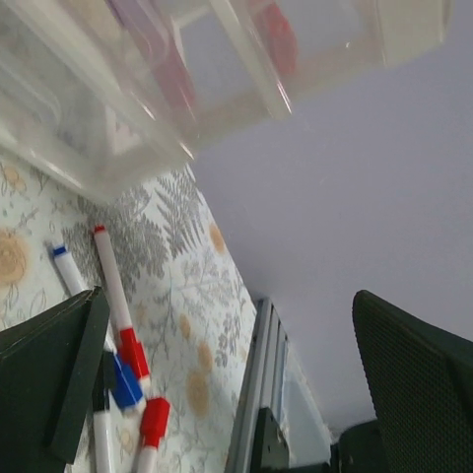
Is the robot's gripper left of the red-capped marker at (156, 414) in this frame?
No
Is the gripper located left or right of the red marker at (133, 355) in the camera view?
right
